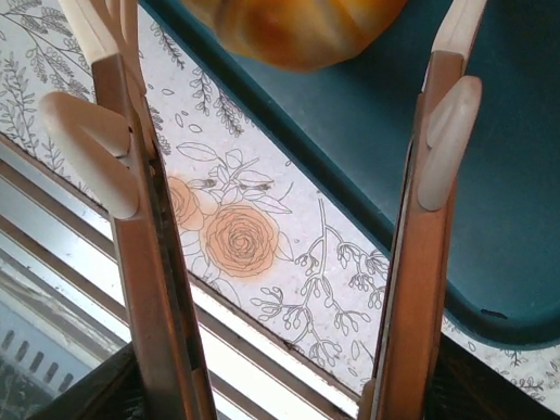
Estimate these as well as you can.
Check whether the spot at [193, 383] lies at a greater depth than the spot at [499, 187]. no
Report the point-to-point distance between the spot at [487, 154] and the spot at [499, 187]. They're about 1.5 cm apart.
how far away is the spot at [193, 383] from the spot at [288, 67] Around 11.1 cm, point to point.
